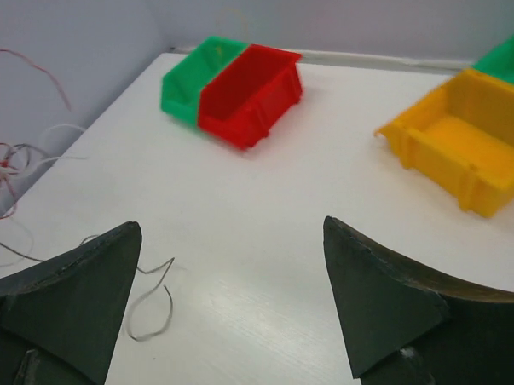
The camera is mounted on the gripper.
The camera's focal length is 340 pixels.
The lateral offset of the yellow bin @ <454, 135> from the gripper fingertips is 29 centimeters to the right.
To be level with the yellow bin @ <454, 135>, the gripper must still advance 25 centimeters.
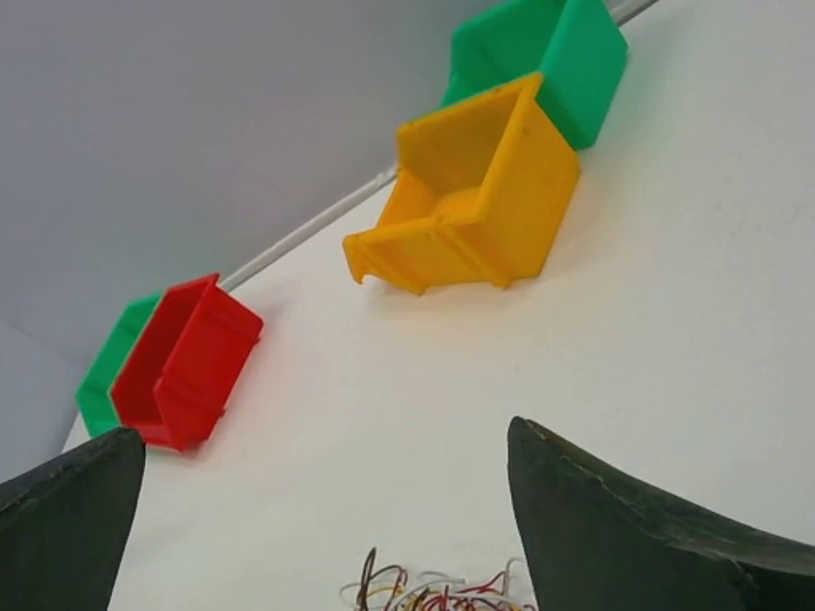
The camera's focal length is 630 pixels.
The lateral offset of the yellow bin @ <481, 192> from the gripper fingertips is 9 centimeters to the right.
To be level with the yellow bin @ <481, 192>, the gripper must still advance 25 centimeters.
